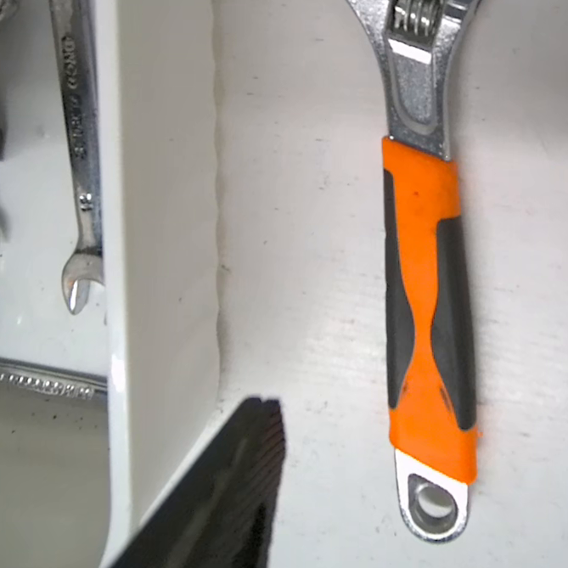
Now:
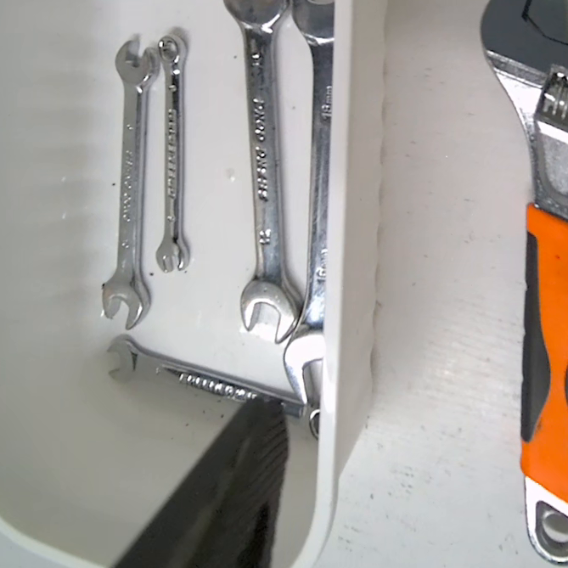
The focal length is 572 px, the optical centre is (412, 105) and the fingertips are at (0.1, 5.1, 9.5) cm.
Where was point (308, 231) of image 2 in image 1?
[122, 187]
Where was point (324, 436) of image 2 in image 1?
[115, 419]
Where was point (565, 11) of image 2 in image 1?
out of view
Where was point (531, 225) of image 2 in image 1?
[387, 161]
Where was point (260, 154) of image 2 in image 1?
[73, 103]
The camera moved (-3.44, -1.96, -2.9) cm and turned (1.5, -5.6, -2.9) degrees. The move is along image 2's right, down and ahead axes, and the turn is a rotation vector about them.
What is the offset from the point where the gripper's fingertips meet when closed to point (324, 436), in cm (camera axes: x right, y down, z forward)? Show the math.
Match in image 1: (115, 419)
Lens distortion: small
Without the rotation = (115, 419) rotated by (-1.5, 5.6, 2.9) degrees = (164, 410)
Disparity in x = 164 - 324 = -160 px
Pixels from centre = 164 - 412 = -248 px
Depth = (focal length * move right - pixels from centre * move ahead) / disparity = (572 * (-3.44) - (-248) * (-2.9)) / (-160) = (-1967.68 - 719.2) / (-160) = -2686.88 / (-160) = 16.8 cm
Right of the camera ~ -2.6 cm
Down from the camera ~ 9.1 cm
Offset = (right, down, depth) - fingertips = (-2.6, 9.1, 16.8) - (0.1, 5.1, 9.5) = (-2.7, 4.0, 7.3) cm
Between the fingers? no
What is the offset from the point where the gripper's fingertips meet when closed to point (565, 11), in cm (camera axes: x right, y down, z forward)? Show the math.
Match in image 1: out of view, so can't triangulate
Estimated depth ~ 20.1 cm
Right of the camera ~ 5.4 cm
Down from the camera ~ -3.1 cm
Offset = (right, down, depth) - fingertips = (5.4, -3.1, 20.1) - (0.1, 5.1, 9.5) = (5.3, -8.2, 10.6) cm
Between the fingers? no
